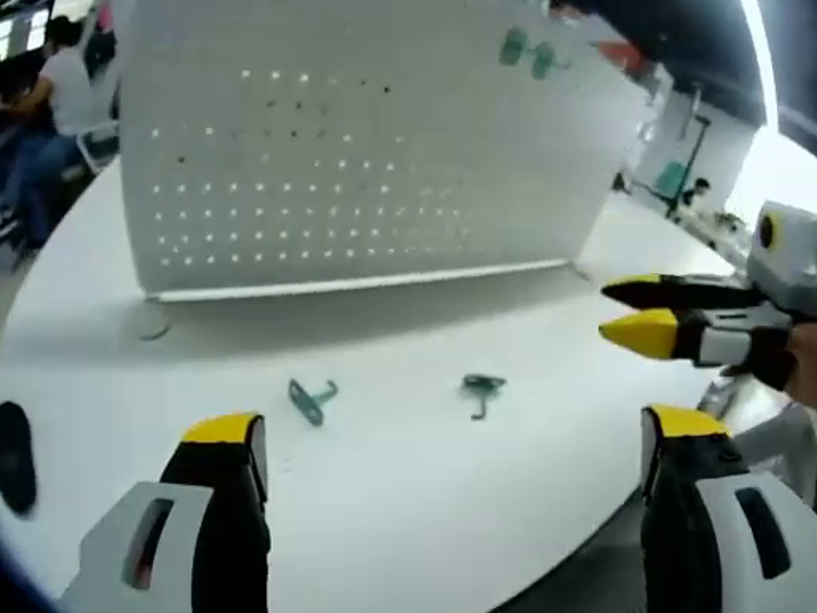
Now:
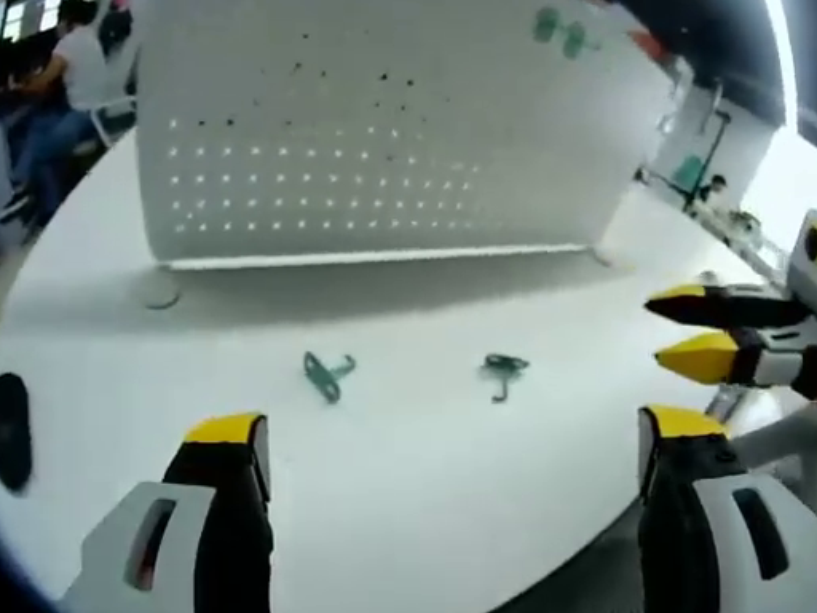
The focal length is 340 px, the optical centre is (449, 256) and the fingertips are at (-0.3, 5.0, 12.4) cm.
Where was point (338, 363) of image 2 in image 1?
[321, 389]
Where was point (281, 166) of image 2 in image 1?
[259, 201]
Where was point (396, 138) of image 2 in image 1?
[368, 168]
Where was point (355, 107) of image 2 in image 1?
[328, 138]
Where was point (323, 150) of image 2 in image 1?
[298, 184]
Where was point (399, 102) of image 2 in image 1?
[371, 132]
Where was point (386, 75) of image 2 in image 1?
[359, 105]
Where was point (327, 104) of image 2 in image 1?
[302, 135]
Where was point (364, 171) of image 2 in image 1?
[339, 202]
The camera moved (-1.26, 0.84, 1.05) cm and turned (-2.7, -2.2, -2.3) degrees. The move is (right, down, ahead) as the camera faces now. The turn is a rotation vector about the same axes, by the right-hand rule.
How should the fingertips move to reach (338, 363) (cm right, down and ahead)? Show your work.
In image 1: (321, 389)
Lens distortion: too large to triangulate
Depth: about 26.3 cm
Right of the camera: about -9.2 cm
Down from the camera: about 8.9 cm
Offset = (right, down, depth) - fingertips = (-9.2, 8.9, 26.3) - (-0.3, 5.0, 12.4) = (-8.9, 3.9, 13.9) cm
Is that point where the fingertips would close? no
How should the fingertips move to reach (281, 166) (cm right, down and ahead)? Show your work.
In image 1: (259, 201)
Lens distortion: too large to triangulate
Depth: about 27.2 cm
Right of the camera: about -15.1 cm
Down from the camera: about -8.1 cm
Offset = (right, down, depth) - fingertips = (-15.1, -8.1, 27.2) - (-0.3, 5.0, 12.4) = (-14.8, -13.1, 14.8) cm
Is that point where the fingertips would close? no
